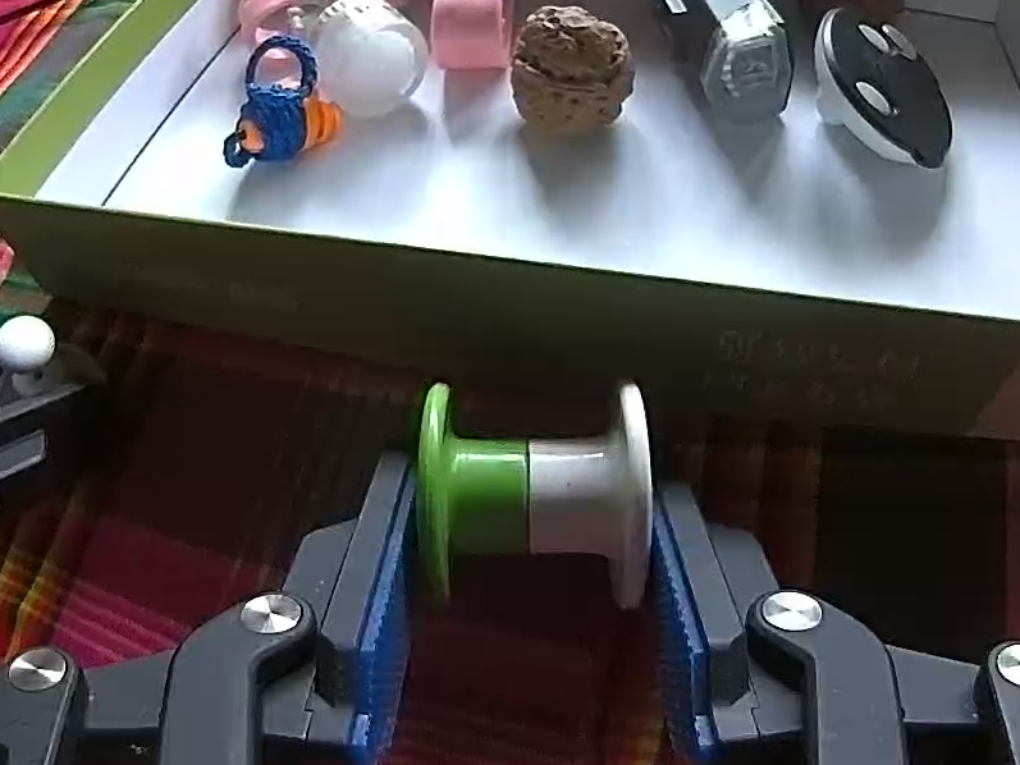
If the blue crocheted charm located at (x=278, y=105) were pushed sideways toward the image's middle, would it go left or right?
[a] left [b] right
[b]
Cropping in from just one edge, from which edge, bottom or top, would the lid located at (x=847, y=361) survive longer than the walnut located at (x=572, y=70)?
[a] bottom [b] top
[b]
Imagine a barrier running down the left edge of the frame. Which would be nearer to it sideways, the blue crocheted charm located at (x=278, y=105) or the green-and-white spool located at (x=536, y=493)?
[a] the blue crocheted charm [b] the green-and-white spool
[a]
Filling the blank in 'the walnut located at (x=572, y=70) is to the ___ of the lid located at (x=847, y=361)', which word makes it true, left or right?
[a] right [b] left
[b]
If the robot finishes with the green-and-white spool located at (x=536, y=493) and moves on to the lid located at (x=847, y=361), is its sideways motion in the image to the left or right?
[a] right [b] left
[a]
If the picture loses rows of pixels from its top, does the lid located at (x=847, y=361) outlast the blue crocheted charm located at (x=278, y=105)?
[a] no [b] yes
[b]
